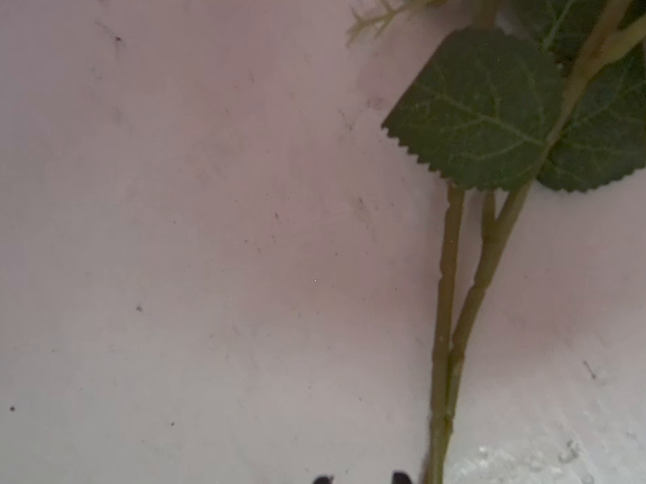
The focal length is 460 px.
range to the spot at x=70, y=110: 16 cm
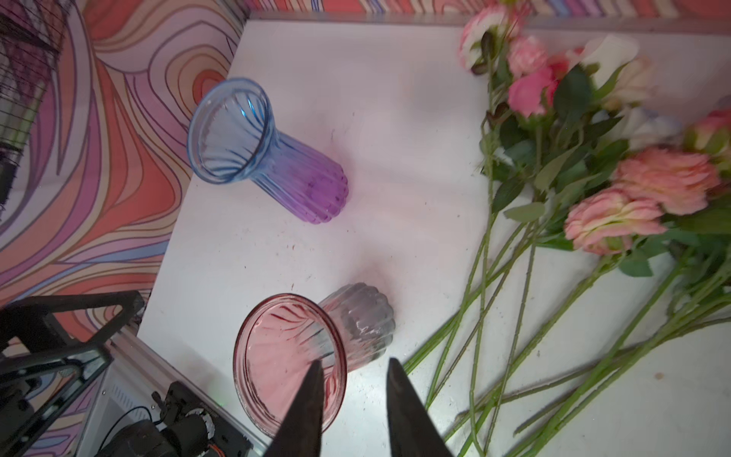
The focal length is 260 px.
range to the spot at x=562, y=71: 30 cm
